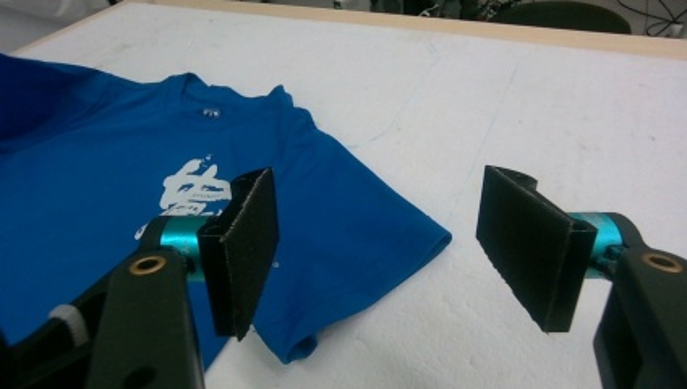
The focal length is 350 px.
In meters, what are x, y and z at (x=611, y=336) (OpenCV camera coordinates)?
(0.050, 0.026, 0.065)

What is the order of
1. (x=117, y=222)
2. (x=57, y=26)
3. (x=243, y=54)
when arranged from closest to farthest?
(x=117, y=222)
(x=243, y=54)
(x=57, y=26)

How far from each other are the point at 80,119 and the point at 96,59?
175 millimetres

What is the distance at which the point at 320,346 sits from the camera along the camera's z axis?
174 millimetres

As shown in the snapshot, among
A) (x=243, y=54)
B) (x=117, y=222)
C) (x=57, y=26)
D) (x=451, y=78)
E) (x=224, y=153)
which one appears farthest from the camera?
(x=57, y=26)

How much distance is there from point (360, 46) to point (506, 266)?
0.339m

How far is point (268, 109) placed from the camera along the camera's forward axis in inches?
11.94

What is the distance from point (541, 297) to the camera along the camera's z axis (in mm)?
79

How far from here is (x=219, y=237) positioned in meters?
0.072

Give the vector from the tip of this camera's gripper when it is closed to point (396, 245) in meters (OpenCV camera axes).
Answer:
(0.021, 0.022, 0.086)

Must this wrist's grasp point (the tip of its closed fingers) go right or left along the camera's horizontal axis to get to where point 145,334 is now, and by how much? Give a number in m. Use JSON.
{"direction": "left", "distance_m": 0.038}

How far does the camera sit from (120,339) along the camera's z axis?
1.96 inches

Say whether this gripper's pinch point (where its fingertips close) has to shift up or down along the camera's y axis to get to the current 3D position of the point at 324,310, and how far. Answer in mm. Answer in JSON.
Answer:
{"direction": "down", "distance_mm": 51}

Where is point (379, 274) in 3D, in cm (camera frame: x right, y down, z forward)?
(2.0, 4.4, 19.1)

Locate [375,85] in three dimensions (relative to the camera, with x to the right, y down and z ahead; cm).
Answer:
(3.0, -10.0, 32.4)

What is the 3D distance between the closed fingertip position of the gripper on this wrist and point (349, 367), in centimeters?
9.2

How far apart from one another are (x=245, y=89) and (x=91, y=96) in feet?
0.520

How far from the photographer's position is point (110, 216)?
25.5 centimetres

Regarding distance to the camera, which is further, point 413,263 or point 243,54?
point 243,54

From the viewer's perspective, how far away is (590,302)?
0.169 metres

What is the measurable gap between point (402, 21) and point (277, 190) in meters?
0.282

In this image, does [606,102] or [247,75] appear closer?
[606,102]

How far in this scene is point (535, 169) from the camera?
22.8cm

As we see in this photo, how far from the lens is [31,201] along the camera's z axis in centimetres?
27.9

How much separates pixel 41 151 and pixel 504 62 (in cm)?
43.4

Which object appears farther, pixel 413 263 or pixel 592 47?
pixel 592 47

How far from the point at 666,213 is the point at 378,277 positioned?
0.165m
